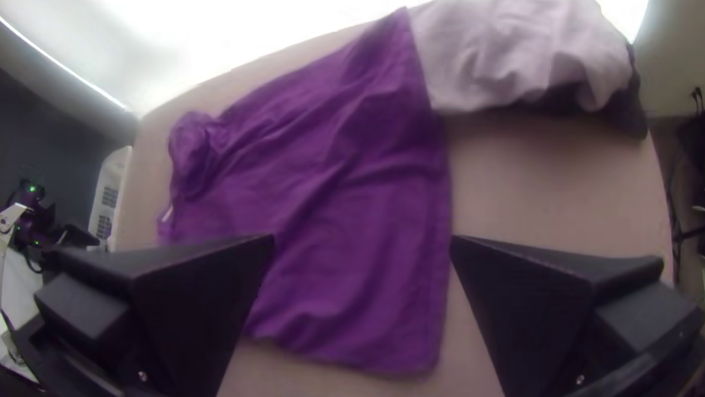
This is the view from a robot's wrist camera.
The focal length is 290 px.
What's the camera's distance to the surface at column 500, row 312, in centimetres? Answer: roughly 7.2 cm
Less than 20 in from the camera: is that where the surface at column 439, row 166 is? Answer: yep
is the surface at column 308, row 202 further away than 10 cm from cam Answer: yep
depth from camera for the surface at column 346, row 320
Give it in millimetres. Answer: roughly 304 mm
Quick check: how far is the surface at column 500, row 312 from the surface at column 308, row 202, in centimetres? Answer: roughly 31.3 cm
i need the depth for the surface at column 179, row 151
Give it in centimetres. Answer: roughly 48.8 cm
